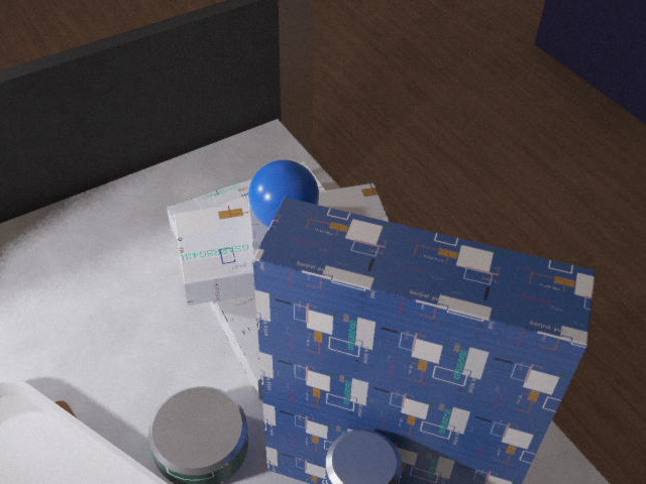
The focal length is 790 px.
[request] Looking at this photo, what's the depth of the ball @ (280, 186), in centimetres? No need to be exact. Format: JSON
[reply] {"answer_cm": 70}
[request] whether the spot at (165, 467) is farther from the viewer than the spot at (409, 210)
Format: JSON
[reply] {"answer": false}
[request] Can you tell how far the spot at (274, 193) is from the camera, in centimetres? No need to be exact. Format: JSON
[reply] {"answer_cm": 70}
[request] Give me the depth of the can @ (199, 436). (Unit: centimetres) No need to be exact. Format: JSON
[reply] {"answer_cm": 66}
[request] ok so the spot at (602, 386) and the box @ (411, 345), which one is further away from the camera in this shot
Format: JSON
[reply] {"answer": "spot at (602, 386)"}
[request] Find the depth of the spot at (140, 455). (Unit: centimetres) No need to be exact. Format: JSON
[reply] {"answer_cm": 69}
